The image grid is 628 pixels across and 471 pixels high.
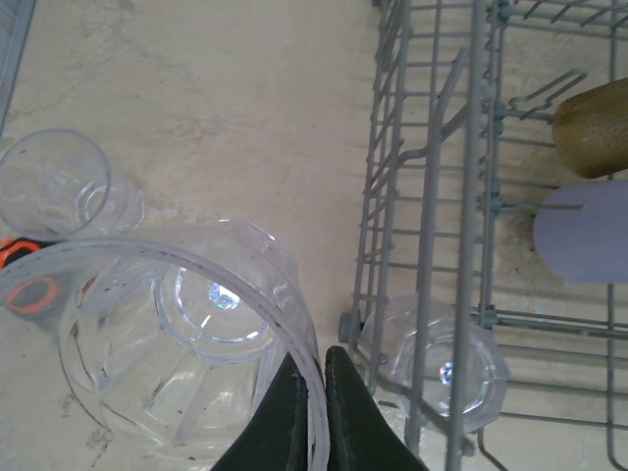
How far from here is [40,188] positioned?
0.977 feet

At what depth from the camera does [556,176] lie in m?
0.379

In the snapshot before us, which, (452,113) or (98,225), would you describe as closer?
(98,225)

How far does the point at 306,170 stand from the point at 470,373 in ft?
0.760

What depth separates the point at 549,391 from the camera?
349 mm

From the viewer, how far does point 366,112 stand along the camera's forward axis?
1.263 feet

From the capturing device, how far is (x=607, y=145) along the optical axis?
0.287m

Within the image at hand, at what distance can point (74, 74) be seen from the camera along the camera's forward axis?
1.256ft

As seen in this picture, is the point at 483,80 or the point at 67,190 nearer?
the point at 67,190

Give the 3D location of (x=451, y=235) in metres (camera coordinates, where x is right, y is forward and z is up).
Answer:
(0.134, 0.361, -0.002)

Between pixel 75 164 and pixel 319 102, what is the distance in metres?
0.227

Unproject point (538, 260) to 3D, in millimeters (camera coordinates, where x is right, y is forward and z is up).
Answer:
(220, 366, -27)

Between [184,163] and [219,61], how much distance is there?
0.113 metres

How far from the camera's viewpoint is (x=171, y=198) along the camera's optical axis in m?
0.367

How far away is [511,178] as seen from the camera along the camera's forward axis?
0.378m

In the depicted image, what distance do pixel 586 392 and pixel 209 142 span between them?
0.425 metres

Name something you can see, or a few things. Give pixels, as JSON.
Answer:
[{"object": "clear tumbler", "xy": [177, 343]}]

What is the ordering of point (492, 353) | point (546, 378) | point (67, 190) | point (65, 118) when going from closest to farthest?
point (492, 353), point (67, 190), point (546, 378), point (65, 118)
